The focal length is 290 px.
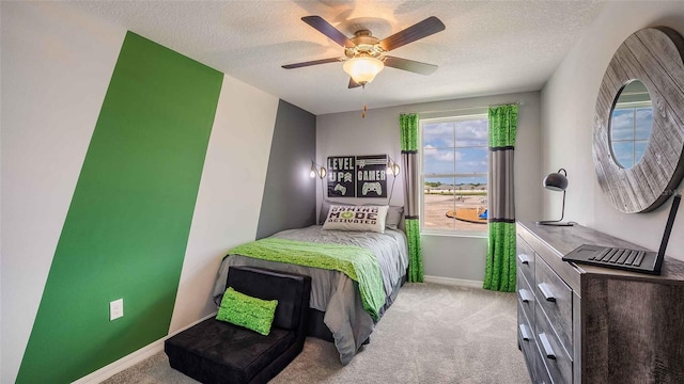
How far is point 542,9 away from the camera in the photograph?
5.96 ft

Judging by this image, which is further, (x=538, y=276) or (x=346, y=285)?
(x=346, y=285)

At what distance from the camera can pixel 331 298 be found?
2.25 m

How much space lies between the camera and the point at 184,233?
2.57 meters

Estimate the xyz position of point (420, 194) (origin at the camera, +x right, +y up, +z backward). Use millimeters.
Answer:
(1064, -36, -3982)

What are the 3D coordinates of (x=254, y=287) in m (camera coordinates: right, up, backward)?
(-0.71, -0.78, -2.39)

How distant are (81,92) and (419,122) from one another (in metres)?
3.41

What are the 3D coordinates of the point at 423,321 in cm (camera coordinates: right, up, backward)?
(77, -123, -278)

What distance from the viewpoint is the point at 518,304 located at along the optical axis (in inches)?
87.7

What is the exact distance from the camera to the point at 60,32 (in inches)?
70.3

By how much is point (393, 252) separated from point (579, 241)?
6.26 ft

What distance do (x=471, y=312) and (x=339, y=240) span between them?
1524 mm

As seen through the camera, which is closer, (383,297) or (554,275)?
(554,275)

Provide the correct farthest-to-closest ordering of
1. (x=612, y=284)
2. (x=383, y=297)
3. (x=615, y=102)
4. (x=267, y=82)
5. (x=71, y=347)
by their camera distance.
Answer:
(x=267, y=82), (x=383, y=297), (x=71, y=347), (x=615, y=102), (x=612, y=284)

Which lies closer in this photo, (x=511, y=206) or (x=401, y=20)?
(x=401, y=20)

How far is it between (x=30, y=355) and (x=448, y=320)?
3.03m

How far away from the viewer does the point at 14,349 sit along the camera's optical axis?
164 centimetres

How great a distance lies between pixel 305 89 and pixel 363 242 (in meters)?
1.83

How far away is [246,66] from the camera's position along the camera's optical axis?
270cm

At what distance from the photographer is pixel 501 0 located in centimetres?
174

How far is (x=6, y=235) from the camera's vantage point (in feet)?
5.23

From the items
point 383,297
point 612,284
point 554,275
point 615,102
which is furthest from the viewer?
point 383,297

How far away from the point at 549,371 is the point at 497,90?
2948mm
